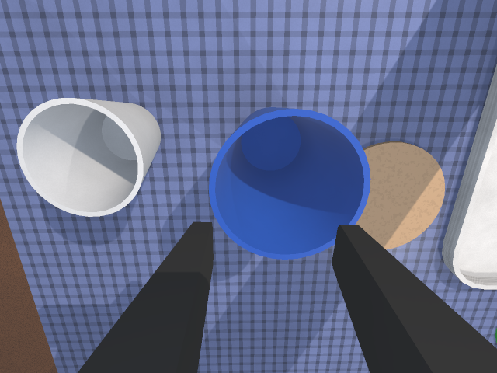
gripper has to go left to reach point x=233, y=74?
Yes
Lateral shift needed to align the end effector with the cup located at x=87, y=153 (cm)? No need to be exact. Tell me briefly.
12 centimetres to the left, roughly.
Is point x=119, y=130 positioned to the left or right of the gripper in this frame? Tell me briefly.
Point x=119, y=130? left.
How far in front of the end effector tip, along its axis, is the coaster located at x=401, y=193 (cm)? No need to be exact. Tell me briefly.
Around 15 centimetres to go.
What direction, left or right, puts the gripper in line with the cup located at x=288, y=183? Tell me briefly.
From what I can see, right.
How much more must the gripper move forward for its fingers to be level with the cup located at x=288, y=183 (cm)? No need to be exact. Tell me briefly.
The cup located at x=288, y=183: 12 centimetres.
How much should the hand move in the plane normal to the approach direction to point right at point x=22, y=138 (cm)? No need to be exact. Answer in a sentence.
Correction is 13 centimetres to the left and 1 centimetre up.
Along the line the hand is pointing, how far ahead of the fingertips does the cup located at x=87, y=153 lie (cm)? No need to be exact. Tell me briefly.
Around 12 centimetres to go.
